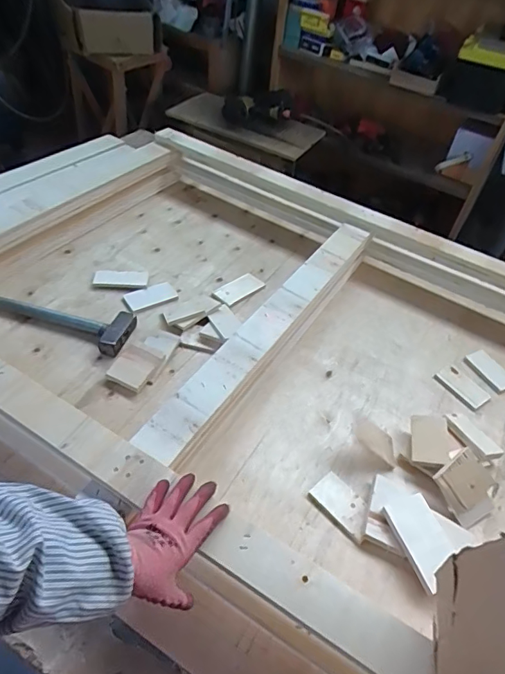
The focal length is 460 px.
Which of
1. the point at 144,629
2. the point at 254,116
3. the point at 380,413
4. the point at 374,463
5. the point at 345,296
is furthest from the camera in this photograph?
the point at 254,116

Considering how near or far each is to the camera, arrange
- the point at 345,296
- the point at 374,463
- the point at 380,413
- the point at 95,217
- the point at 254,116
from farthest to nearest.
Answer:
the point at 254,116
the point at 95,217
the point at 345,296
the point at 380,413
the point at 374,463

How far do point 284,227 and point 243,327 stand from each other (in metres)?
0.64

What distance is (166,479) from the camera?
1.959ft

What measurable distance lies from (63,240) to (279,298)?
2.281ft

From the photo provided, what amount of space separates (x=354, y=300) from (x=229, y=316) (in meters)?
0.34

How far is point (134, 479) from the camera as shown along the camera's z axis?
60.4cm

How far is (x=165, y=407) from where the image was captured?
2.376ft

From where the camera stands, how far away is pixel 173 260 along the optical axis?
1266mm

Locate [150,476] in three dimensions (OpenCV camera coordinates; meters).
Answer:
(-0.136, 0.185, 0.609)

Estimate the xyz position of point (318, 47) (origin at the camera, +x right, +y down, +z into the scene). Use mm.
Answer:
(328, -1437, 2301)

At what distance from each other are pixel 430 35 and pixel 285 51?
0.70m

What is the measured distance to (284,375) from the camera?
3.070 feet

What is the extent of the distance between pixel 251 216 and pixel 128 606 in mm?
1143

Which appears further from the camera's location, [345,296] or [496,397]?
[345,296]

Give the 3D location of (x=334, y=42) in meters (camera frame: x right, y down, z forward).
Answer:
(0.399, -1.430, 2.248)

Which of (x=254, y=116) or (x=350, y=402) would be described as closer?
(x=350, y=402)

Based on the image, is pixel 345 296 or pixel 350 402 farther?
pixel 345 296

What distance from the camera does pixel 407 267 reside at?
1227 mm

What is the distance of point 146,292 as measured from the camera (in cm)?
114.1

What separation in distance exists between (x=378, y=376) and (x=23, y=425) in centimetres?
66.9

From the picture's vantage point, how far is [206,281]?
1.18 m

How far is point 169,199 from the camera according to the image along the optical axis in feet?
5.09
